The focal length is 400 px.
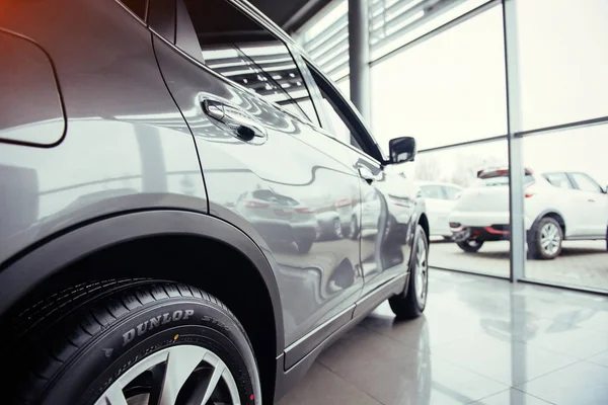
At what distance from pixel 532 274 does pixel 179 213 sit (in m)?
4.51

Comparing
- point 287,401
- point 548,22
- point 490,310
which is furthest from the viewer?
point 548,22

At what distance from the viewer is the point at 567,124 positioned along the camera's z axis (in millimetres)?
3846

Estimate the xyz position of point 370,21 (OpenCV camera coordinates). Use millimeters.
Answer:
(1070, -2915, 6398)

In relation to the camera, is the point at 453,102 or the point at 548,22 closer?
the point at 548,22

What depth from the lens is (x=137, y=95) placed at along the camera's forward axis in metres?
0.73

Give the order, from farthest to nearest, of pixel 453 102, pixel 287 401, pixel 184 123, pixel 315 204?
pixel 453 102, pixel 287 401, pixel 315 204, pixel 184 123

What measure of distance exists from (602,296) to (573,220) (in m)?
1.04

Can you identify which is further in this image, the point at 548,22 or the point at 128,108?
the point at 548,22

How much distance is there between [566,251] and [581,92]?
1.71 meters

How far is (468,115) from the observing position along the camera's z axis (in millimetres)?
4906

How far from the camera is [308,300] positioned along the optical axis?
1.26 metres

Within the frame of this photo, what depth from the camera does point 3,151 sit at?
0.52 m

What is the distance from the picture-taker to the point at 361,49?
253 inches

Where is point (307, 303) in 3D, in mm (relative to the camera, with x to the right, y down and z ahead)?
(11, 319, 1258)

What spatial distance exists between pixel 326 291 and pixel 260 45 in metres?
0.92

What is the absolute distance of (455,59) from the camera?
17.1 ft

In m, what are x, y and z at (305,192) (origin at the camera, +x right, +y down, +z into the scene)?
(0.00, -0.03, 1.23)

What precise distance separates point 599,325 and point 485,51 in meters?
3.31

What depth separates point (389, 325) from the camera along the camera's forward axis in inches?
108

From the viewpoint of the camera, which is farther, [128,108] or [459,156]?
[459,156]

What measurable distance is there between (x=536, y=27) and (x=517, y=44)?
234 millimetres

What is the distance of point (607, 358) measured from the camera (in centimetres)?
211
